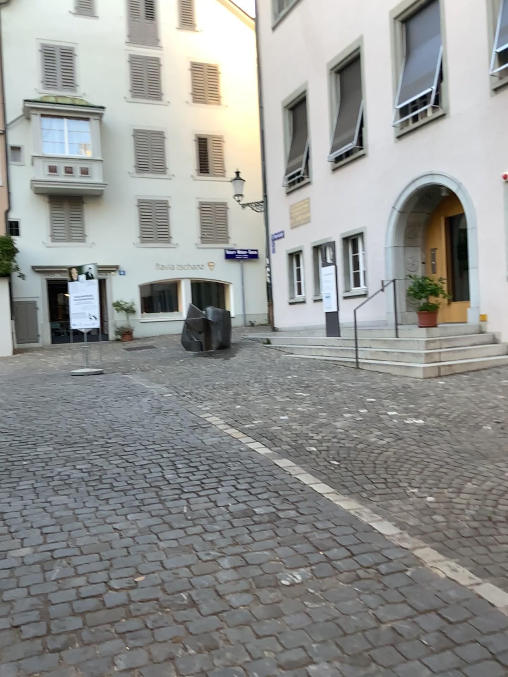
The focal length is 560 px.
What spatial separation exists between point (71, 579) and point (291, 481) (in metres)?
1.92

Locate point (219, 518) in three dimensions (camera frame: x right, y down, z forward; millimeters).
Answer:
(-211, 1187, 3564)

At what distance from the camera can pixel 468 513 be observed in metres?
3.63

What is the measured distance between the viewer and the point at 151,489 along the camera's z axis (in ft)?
13.4

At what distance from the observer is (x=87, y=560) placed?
3010mm

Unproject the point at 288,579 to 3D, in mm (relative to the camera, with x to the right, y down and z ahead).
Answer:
(178, 1244, 2818)

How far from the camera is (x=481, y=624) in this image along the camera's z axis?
2.45 metres

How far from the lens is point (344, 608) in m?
2.57

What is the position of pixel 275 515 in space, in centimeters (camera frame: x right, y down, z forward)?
(14, 119, 362)

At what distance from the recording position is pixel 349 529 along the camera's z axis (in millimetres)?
3434

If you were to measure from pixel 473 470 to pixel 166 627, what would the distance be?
111 inches

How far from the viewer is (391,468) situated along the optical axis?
448cm

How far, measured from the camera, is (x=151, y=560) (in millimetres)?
2998

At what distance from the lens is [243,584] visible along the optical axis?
2.76 m
